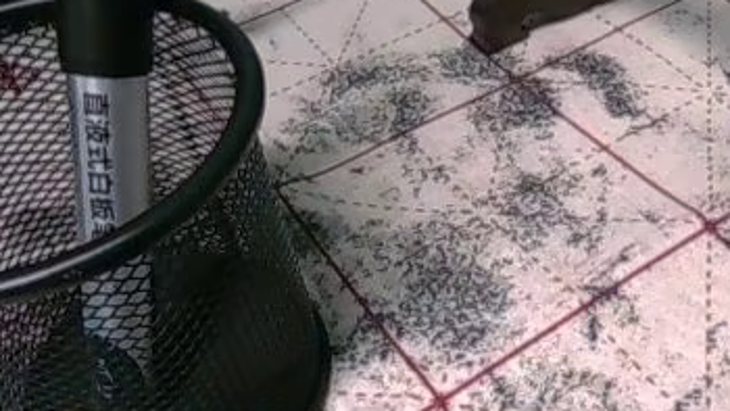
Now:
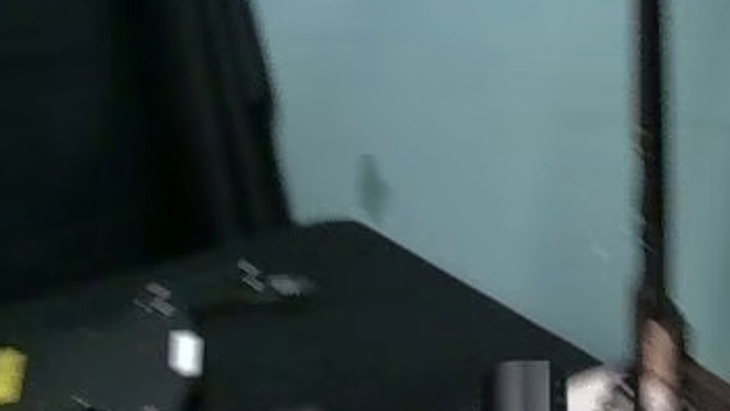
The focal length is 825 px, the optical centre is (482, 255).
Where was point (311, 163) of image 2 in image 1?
out of view
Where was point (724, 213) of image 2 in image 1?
out of view
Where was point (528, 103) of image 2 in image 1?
out of view
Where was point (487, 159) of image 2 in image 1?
out of view
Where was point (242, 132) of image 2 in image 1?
out of view
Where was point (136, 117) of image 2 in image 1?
out of view
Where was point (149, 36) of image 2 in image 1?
out of view
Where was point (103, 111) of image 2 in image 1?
out of view
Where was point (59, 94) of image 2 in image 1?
out of view
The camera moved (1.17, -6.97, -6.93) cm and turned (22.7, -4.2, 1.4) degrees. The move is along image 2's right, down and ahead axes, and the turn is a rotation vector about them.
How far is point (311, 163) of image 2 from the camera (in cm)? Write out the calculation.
Same point in image 1: out of view, so can't triangulate
Estimated depth: about 84.7 cm
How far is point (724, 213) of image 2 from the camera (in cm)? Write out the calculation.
Same point in image 1: out of view, so can't triangulate
Estimated depth: about 43.3 cm
